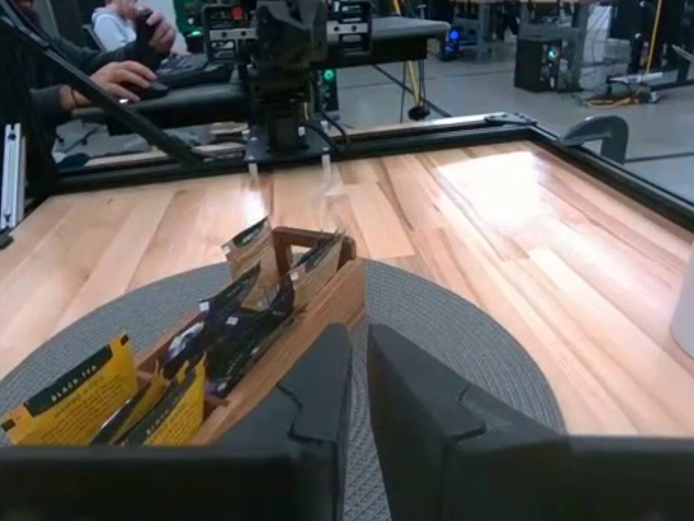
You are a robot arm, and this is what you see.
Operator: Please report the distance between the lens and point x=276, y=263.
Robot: 37.0 cm
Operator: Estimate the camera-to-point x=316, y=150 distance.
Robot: 72.2 cm
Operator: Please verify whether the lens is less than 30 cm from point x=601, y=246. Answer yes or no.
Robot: no
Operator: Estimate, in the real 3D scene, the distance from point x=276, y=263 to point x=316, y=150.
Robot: 38.8 cm
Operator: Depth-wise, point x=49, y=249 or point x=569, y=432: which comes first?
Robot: point x=569, y=432
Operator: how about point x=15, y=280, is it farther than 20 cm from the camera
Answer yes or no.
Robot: yes
